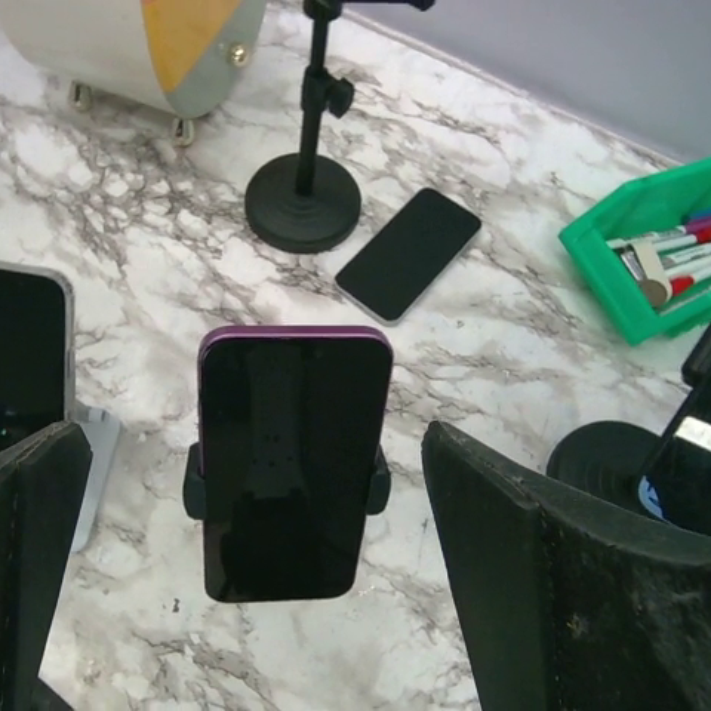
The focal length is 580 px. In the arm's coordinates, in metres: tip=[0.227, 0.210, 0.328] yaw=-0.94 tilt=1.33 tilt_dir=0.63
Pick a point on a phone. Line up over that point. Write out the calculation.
Phone: pixel (295, 461)
Going straight down, the gripper lands at: (263, 515)
Gap right in the picture ≈ 0.014 m
Gap up in the picture ≈ 0.017 m
Picture right, in the arm's axes = (cos(yaw), sin(yaw)) = (cos(-0.94), sin(-0.94)) = (0.590, -0.808)
Picture up, in the arm's axes = (-sin(yaw), cos(yaw)) = (0.808, 0.590)
Move = gap right × picture right + gap up × picture up = 0.014 × (0.590, -0.808) + 0.017 × (0.808, 0.590) = (0.022, -0.001) m
Target = tip + move = (0.227, 0.210) + (0.022, -0.001) = (0.249, 0.209) m
Length of the move = √(0.022² + (-0.001)²) = 0.022 m
Lined up to begin with (within 0.02 m)? 0.022 ≥ 0.02, so no
